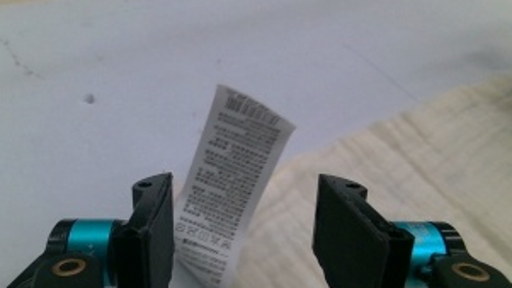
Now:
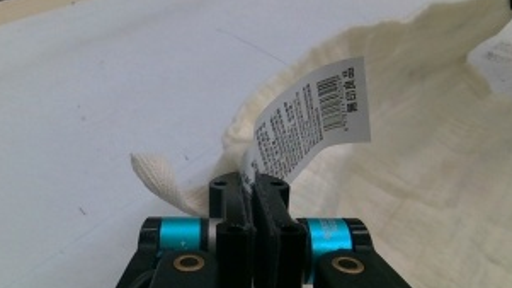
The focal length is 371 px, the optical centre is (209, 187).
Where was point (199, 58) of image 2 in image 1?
[327, 78]
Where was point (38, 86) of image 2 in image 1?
[147, 77]
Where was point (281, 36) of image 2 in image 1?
[415, 68]
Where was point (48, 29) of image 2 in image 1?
[159, 6]
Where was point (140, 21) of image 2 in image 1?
[260, 16]
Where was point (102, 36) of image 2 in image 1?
[219, 27]
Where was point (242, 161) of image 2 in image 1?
moved
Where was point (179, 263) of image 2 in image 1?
on the gripper
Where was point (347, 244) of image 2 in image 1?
on the gripper
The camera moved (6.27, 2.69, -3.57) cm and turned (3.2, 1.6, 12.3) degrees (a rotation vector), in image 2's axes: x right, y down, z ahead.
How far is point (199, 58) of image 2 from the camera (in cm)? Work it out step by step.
Same point in image 1: (327, 78)
Lens distortion: small
Without the rotation = (327, 78) rotated by (-3.2, -1.6, -12.3) degrees = (291, 80)
Shift in x = 291 - 199 = 92 px
Pixels from centre = 291 - 209 = 82 px
Depth = (focal length · move right - pixels from centre · move ahead) / shift = (371 · 6.27 - 82 · (-3.57)) / 92 = (2326.17 - (-292.74)) / 92 = 2618.91 / 92 = 28.5 cm
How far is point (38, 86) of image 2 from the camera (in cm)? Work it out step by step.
Same point in image 1: (147, 77)
Lens distortion: small
Without the rotation = (147, 77) rotated by (-3.2, -1.6, -12.3) degrees = (118, 115)
Shift in x = 118 - 38 = 80 px
Pixels from centre = 118 - 209 = -91 px
Depth = (focal length · move right - pixels from centre · move ahead) / shift = (371 · 6.27 - (-91) · (-3.57)) / 80 = (2326.17 - 324.87) / 80 = 2001.3 / 80 = 25.0 cm
